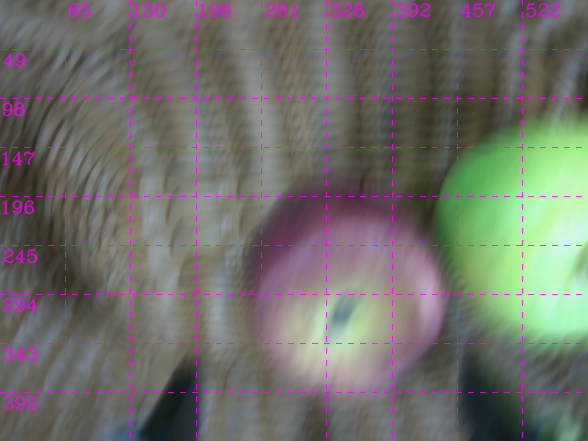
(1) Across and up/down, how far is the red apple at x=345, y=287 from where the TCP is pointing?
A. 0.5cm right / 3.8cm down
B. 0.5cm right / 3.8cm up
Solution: B.
